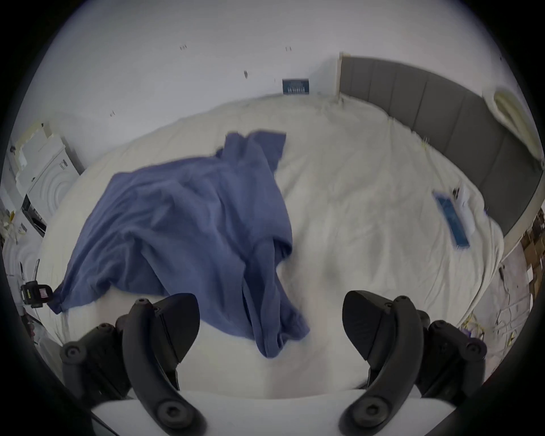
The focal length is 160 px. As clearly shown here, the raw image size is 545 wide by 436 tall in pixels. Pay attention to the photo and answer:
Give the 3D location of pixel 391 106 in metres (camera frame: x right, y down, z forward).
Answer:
(0.490, -0.463, 0.441)

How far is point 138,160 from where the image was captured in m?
0.45

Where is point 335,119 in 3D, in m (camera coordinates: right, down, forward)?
(0.221, -0.350, 0.471)

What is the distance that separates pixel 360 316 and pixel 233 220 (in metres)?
0.21

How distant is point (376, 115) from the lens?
48.7 cm

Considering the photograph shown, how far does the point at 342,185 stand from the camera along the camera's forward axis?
27.6 cm

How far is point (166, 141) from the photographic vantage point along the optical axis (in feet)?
1.65

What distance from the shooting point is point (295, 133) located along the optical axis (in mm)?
404

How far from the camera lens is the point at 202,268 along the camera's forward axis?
0.667 feet

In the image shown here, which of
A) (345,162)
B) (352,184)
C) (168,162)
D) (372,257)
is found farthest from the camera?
(168,162)

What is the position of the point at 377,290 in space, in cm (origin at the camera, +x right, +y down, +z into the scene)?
(13.6, 9.3, 16.8)

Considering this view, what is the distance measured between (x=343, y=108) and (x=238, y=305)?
0.79 meters

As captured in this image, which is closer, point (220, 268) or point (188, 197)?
point (220, 268)

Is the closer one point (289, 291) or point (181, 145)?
point (289, 291)

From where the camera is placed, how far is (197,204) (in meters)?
0.26

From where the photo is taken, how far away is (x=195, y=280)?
0.635 ft

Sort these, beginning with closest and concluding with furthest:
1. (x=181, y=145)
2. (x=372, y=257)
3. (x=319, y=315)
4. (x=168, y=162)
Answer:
(x=319, y=315)
(x=372, y=257)
(x=168, y=162)
(x=181, y=145)

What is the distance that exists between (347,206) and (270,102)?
71.5 centimetres

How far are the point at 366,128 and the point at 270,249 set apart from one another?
19.95 inches

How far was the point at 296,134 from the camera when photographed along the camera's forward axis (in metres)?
0.40

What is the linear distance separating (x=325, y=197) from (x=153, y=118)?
46.90 inches

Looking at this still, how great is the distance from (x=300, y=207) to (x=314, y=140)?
228 millimetres

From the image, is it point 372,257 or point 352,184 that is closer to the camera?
point 372,257
